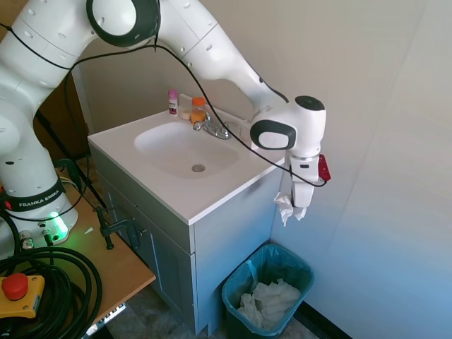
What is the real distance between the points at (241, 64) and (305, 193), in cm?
34.1
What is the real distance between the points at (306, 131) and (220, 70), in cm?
23.6
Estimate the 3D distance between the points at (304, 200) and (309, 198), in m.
0.015
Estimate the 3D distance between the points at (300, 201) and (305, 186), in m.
0.046
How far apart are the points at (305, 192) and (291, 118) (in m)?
0.187
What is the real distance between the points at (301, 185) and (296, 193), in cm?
2.5
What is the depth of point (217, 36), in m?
0.528
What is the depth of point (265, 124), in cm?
63.2
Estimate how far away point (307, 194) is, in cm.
68.2
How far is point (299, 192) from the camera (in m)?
0.682
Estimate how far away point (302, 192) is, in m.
0.681
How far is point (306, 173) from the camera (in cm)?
66.6
